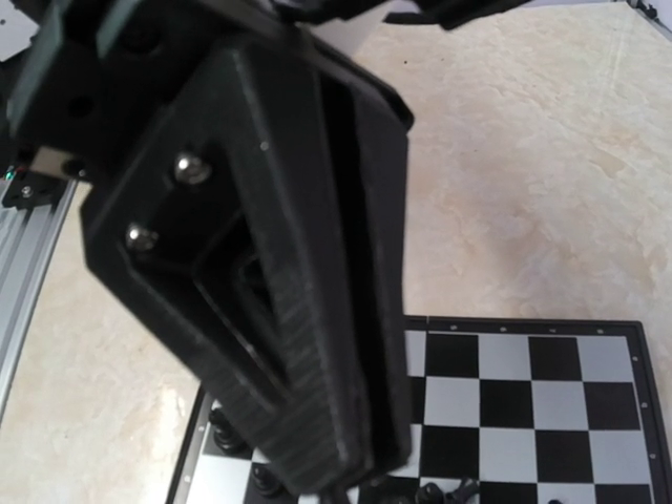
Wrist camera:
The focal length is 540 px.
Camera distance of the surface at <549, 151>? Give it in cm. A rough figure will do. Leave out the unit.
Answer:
46
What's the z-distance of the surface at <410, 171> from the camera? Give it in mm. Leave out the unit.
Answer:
469
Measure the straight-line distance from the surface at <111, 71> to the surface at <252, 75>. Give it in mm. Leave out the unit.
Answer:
27
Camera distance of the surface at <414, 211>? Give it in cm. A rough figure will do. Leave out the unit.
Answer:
44
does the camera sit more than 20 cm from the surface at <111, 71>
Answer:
no
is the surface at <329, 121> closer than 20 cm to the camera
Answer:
yes
